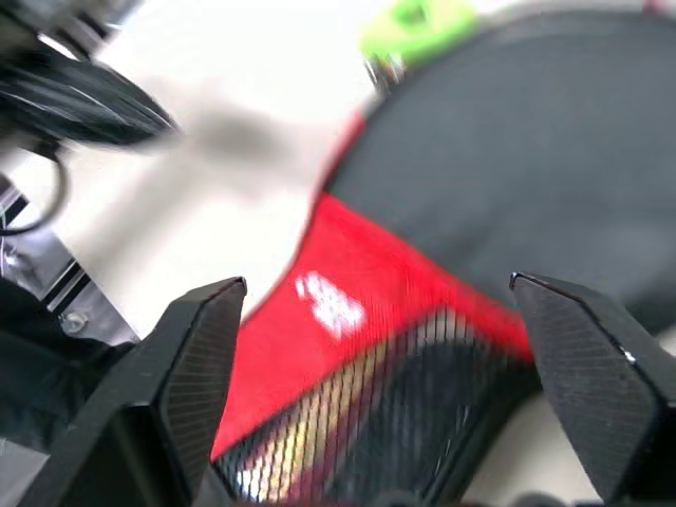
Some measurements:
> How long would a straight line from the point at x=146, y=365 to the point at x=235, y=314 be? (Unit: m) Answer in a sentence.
Measured point to point, the point at x=146, y=365 and the point at x=235, y=314 are 0.035 m apart.
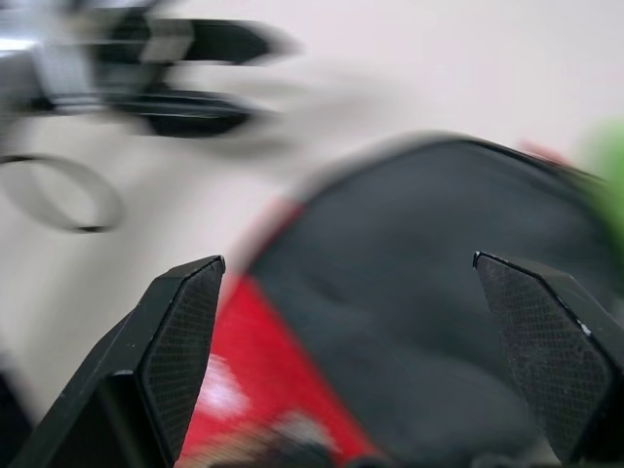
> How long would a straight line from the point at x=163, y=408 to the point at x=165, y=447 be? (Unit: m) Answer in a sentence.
Measured point to point, the point at x=163, y=408 and the point at x=165, y=447 are 0.007 m apart.
